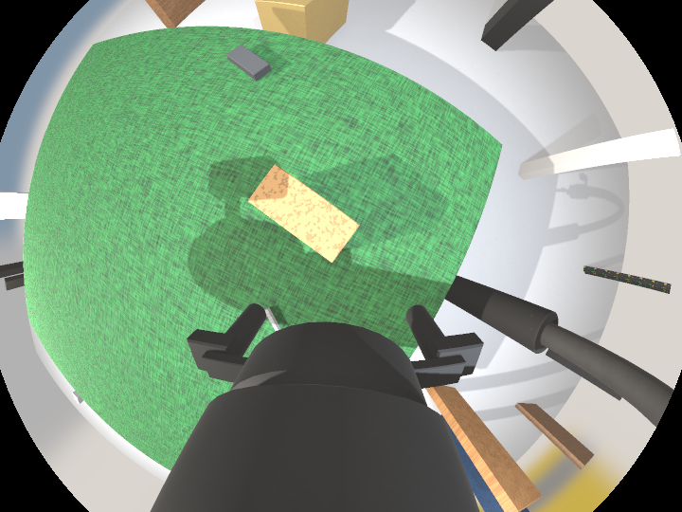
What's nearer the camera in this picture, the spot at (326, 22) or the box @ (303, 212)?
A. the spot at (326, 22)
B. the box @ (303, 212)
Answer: B
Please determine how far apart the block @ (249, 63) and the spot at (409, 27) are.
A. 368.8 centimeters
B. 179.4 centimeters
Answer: B
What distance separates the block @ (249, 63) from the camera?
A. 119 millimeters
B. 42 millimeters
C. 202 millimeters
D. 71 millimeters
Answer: C
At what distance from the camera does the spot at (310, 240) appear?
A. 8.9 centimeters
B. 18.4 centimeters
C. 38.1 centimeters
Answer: B
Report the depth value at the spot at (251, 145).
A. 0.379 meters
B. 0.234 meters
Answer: B
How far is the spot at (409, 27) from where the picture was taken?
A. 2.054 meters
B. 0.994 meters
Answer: B
